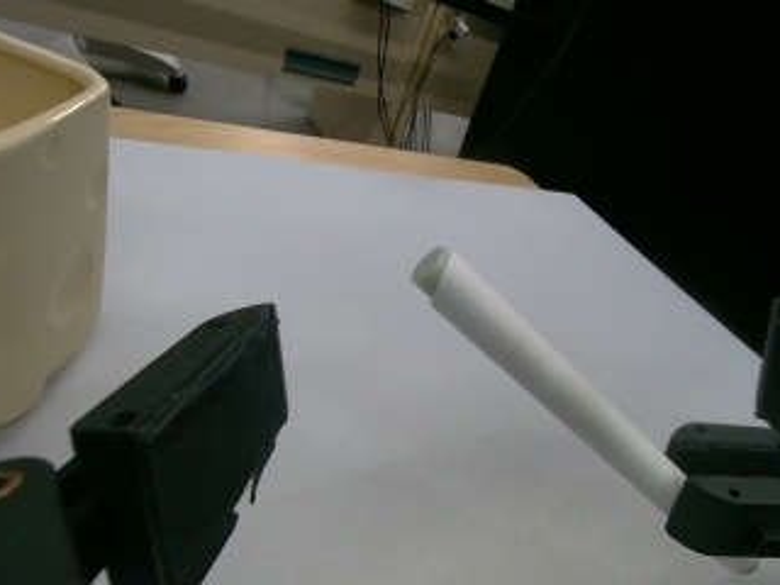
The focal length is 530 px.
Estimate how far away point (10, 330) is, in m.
0.15
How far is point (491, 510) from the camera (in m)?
0.24
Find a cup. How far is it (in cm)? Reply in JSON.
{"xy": [15, 220], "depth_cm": 13.8}
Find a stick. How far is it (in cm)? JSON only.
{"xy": [522, 349], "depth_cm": 12.4}
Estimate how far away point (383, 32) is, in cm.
144.7
